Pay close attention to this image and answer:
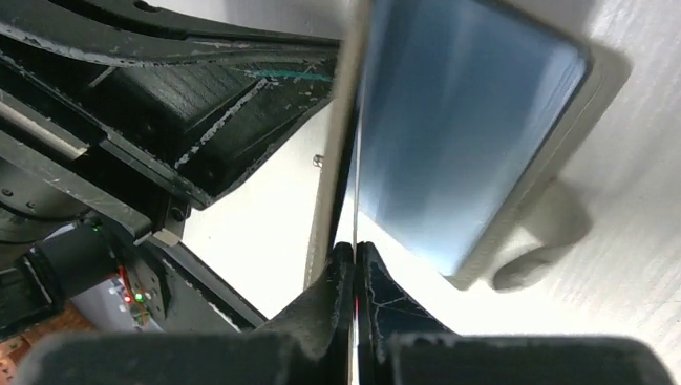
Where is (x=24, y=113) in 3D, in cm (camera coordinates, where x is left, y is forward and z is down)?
(9.7, 14.3, -2.4)

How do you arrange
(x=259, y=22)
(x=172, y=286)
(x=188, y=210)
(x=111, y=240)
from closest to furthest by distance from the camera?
(x=188, y=210)
(x=259, y=22)
(x=172, y=286)
(x=111, y=240)

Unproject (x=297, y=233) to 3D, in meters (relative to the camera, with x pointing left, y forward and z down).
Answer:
(0.024, 0.257, 0.023)

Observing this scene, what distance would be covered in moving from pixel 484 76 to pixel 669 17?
47 mm

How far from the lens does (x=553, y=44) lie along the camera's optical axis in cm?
12.0

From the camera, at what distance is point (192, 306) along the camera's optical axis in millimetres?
412

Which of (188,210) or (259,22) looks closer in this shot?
(188,210)

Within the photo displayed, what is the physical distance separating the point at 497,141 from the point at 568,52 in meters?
0.03

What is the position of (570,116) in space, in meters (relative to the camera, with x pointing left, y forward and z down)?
(-0.067, 0.129, -0.022)

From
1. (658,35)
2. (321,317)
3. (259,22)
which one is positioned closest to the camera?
(321,317)

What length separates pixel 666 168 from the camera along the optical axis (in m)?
0.12

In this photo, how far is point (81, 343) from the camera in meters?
0.04

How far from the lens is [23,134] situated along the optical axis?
14.7 centimetres

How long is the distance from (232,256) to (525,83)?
9.70 inches

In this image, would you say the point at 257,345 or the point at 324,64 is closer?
the point at 257,345

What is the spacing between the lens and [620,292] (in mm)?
143

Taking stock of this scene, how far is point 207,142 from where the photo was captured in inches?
6.96

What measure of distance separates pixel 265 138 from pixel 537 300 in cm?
12.2

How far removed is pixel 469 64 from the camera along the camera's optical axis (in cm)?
13.6

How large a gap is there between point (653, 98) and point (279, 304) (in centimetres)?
24.5

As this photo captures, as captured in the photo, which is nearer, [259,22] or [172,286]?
[259,22]

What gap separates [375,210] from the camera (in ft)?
0.59

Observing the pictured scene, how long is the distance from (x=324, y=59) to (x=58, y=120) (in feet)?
0.29
